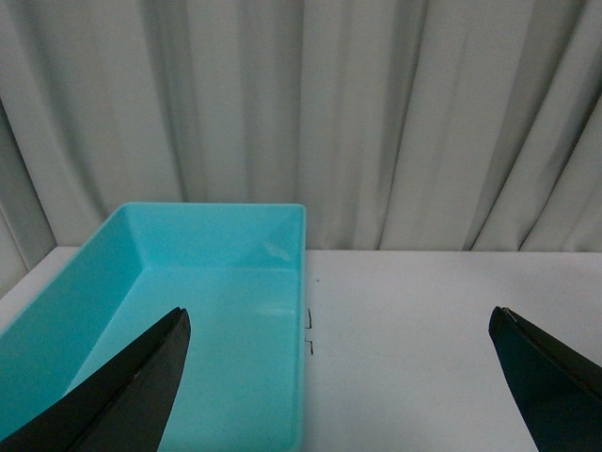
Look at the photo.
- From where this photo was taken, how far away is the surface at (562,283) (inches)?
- About 20.6 in
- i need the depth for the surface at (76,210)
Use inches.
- About 21.2 in
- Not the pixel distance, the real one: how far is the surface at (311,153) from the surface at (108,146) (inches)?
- About 10.4 in
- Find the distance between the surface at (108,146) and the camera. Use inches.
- About 19.2 in
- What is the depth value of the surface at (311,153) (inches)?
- About 19.0 in
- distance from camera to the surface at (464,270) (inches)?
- About 21.5 in
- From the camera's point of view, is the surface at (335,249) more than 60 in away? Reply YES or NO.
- NO
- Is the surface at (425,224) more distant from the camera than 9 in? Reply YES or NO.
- YES
